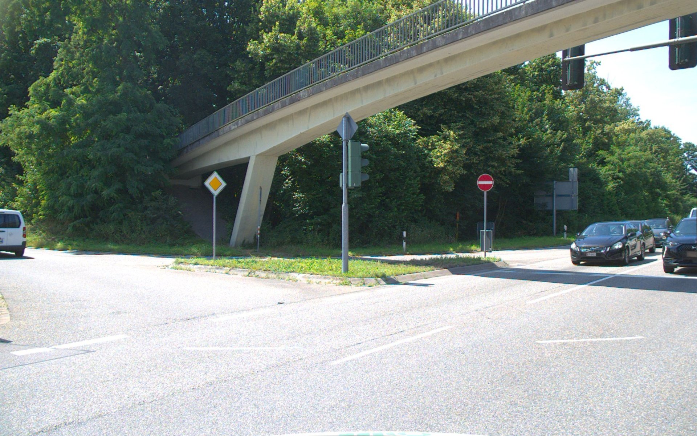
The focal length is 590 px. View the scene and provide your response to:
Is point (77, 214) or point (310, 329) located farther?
point (77, 214)

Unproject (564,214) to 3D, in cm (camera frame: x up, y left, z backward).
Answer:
(1, -1768, -4925)

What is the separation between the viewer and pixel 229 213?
3488 cm

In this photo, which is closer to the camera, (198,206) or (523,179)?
(198,206)

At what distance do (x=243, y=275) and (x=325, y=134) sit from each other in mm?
9034

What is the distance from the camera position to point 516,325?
8605mm

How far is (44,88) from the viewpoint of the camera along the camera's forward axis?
33.6 metres

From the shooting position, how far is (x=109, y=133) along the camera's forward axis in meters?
30.6

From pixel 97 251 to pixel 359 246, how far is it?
41.2 ft

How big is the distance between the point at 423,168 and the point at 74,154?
1853cm

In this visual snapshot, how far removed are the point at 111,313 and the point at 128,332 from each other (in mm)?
1897

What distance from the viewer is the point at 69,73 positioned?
3303 centimetres

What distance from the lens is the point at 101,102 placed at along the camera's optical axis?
30.2 meters

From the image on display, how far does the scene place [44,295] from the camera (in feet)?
41.1

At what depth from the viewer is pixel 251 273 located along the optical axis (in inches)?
673

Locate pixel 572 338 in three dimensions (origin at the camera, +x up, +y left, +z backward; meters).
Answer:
(-1.53, -2.82, -7.57)

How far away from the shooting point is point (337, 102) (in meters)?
22.0

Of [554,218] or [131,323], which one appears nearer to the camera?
[131,323]

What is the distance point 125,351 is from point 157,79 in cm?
3519

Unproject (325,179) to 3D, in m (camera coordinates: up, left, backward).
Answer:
(1.84, 1.60, -32.52)

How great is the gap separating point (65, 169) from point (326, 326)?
27.6m

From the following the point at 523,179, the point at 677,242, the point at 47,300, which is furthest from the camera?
the point at 523,179

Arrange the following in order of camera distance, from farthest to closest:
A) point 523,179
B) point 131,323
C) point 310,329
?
point 523,179 → point 131,323 → point 310,329
